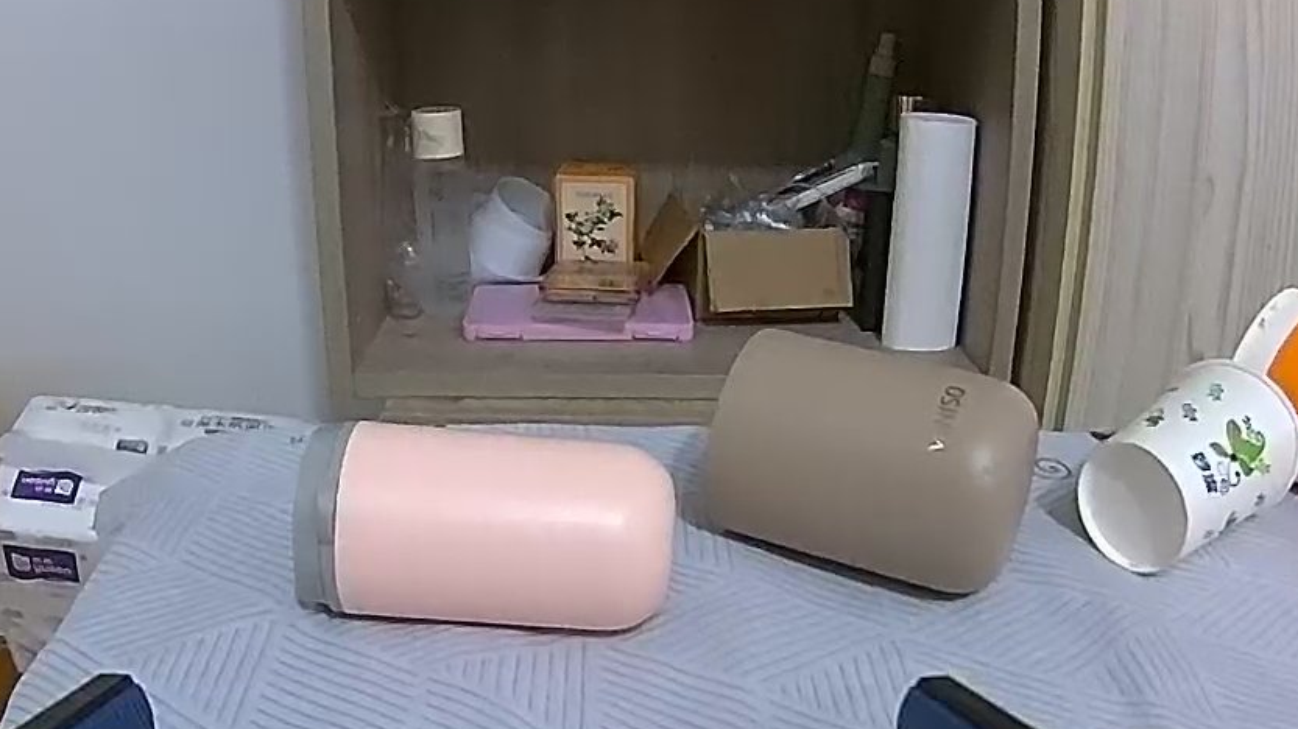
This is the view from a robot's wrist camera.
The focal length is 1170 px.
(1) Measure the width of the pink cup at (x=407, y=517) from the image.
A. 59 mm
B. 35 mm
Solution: A
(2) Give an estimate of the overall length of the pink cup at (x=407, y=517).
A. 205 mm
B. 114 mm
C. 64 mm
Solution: B
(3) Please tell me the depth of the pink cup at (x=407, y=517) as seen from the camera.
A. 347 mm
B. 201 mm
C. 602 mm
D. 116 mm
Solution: A
